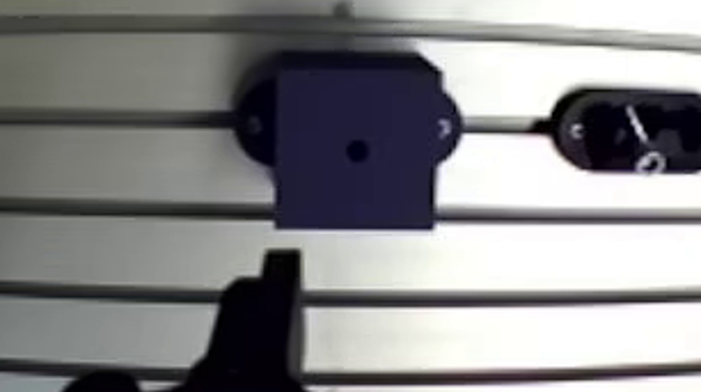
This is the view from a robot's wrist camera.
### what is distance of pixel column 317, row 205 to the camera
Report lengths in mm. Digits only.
404

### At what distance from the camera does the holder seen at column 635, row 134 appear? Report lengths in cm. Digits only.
44.1

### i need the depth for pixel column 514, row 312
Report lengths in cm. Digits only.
50.0

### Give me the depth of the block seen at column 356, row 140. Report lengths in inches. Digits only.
15.7

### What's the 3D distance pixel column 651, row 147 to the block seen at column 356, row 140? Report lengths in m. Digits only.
0.157

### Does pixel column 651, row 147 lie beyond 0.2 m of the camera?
Yes.

